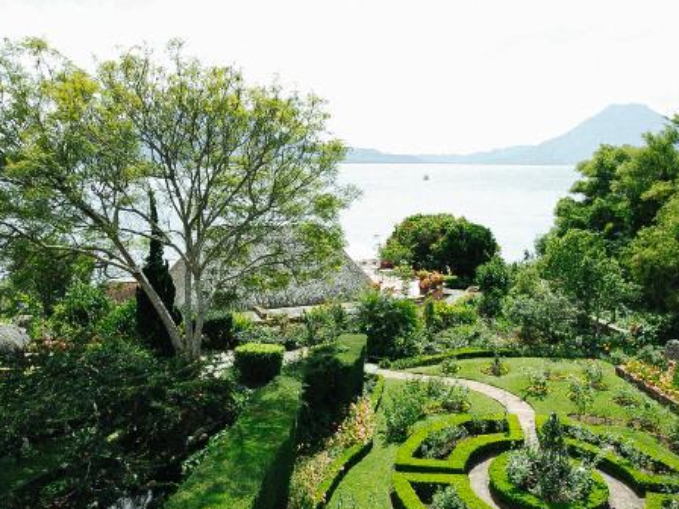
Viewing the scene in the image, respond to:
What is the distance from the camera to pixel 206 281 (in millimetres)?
23189

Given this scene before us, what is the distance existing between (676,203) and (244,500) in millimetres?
23543

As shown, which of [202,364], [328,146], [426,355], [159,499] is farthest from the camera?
[426,355]

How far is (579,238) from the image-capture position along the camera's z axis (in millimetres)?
24948

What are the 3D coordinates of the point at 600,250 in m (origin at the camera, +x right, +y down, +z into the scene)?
(12.31, -0.13, 26.44)

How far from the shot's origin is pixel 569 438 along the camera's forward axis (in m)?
14.6

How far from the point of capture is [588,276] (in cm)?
2459

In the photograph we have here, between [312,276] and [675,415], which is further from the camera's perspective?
[312,276]

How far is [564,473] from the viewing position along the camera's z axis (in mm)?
12197

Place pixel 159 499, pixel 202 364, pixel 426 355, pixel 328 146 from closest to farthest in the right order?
pixel 159 499, pixel 202 364, pixel 328 146, pixel 426 355

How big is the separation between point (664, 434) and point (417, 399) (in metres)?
6.67

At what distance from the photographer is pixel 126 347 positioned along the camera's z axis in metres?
16.5

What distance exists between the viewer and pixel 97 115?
54.2ft

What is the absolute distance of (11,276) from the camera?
17.5 meters

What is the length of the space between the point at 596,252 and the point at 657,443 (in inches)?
493

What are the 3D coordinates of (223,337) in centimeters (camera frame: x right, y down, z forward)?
(-556, 397, 2593)

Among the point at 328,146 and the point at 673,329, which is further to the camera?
the point at 673,329

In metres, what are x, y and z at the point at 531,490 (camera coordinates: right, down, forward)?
(4.22, 5.23, 12.07)

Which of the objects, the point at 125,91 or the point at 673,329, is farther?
the point at 673,329

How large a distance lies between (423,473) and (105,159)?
42.1 ft

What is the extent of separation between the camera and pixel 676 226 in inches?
919

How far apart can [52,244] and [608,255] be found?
2945 centimetres

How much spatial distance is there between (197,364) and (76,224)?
6.30 meters
